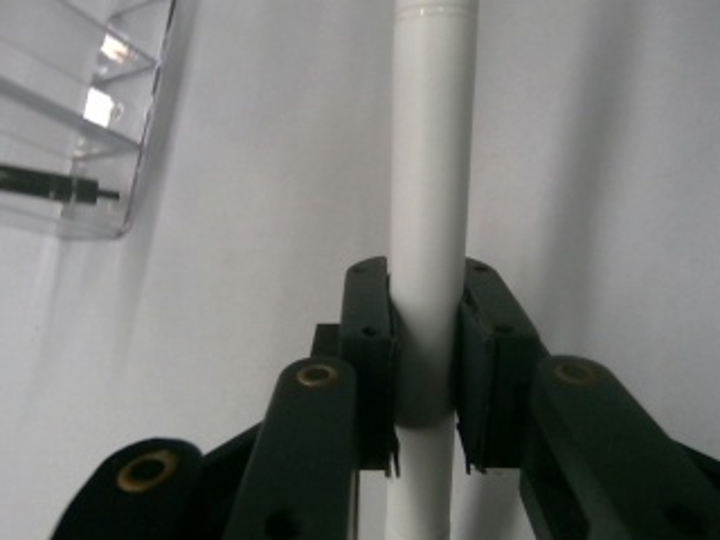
(1) Compared with the surface at (552, 203), is the surface at (12, 109) farther from the camera?
Solution: yes
(2) Compared with the surface at (707, 336), is the organiser located at (57, 136) farther from the camera?
Solution: yes
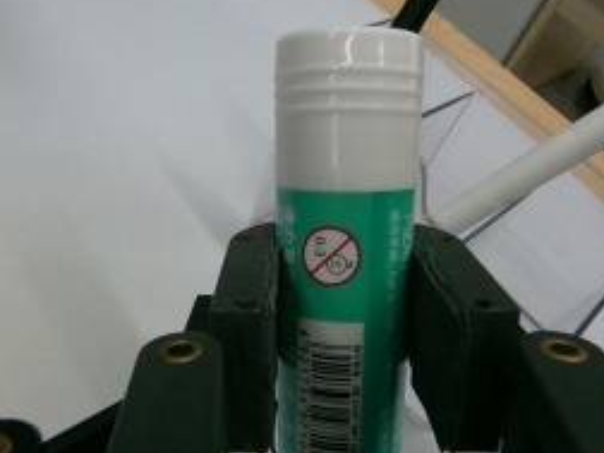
(3) Compared with the surface at (216, 269), is the green glue stick located at (346, 269) farther from the camera?
Solution: no
(4) Compared with the surface at (214, 27), is the surface at (413, 281) farther from the camera?
Solution: no
